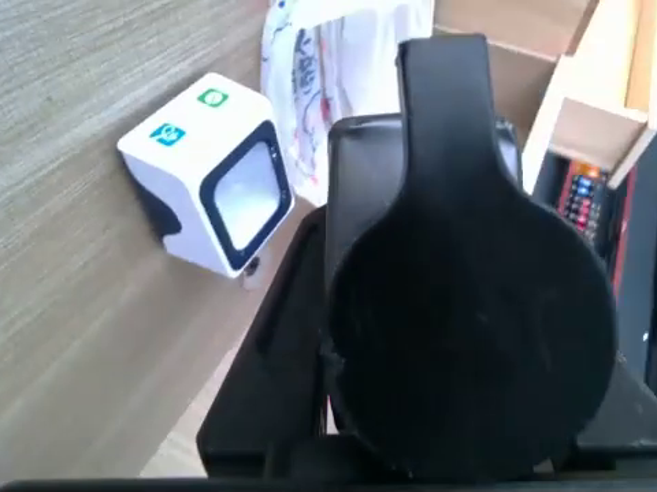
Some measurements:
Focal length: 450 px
Not the pixel distance, the real one: how far is the pack @ (326, 69) from the spot at pixel (359, 77) (cm)?
=> 6 cm.
What distance separates the spot at pixel (80, 417) from the camera (cm)?
=> 39 cm.
Guess how far the pack @ (326, 69) is from the lens. Report lengths in cm.
=> 50 cm.
Estimate the distance from the camera to the spot at pixel (359, 77). Report lengths in cm.
=> 54 cm.
What is the distance between the camera and the spot at pixel (115, 82) (cm)?
=> 28 cm.
how far away is the scanner @ (215, 192) from the camera in this shot
Report lengths in cm.
=> 31 cm.
How far away from the viewer does the spot at pixel (288, 41) sit (cm)?
=> 35 cm.
